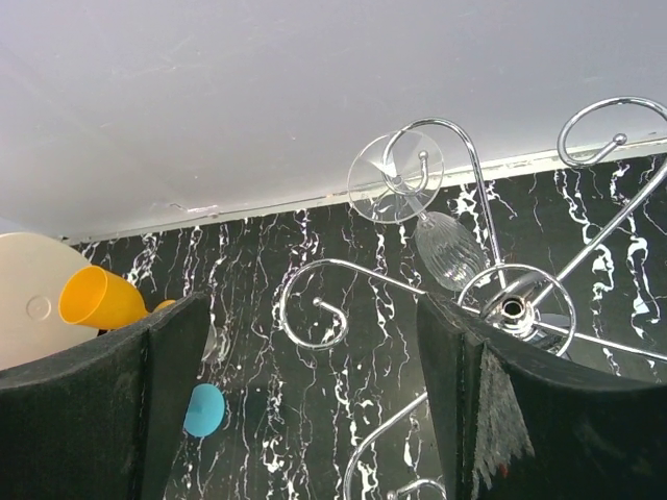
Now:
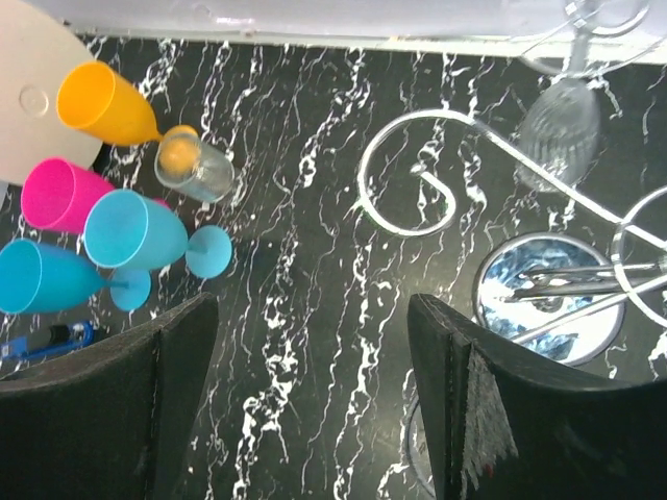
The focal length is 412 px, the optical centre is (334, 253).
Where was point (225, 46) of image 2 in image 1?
[197, 229]
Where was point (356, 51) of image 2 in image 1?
[302, 211]
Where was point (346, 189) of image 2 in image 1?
[315, 324]
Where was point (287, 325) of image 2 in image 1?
[286, 465]
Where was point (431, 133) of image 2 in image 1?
[375, 262]
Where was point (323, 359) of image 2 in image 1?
[326, 493]
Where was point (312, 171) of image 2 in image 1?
[283, 315]
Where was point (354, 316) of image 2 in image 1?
[346, 440]
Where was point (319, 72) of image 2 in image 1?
[275, 233]
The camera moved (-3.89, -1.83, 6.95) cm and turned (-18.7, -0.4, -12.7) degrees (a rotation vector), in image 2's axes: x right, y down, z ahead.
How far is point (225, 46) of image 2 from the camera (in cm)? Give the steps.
Match in image 1: (197, 229)
Lens distortion: small
With the camera's turn undone = (197, 229) rotated by (18.7, 0.4, 12.7) degrees = (213, 54)
Disparity in x = 213 - 225 = -12 px
Pixels from centre = 213 - 334 = -121 px
Depth = (focal length * move right - pixels from centre * move ahead) / disparity = (412 * (-3.89) - (-121) * 6.95) / (-12) = (-1602.68 - (-840.95)) / (-12) = -761.73 / (-12) = 63.5 cm
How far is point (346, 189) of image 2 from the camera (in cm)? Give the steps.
Match in image 1: (315, 324)
Lens distortion: small
With the camera's turn undone = (315, 324) rotated by (18.7, 0.4, 12.7) degrees = (318, 184)
Disparity in x = 318 - 346 = -28 px
Pixels from centre = 318 - 334 = -16 px
Depth = (focal length * move right - pixels from centre * move ahead) / disparity = (412 * (-3.89) - (-16) * 6.95) / (-28) = (-1602.68 - (-111.2)) / (-28) = -1491.48 / (-28) = 53.3 cm
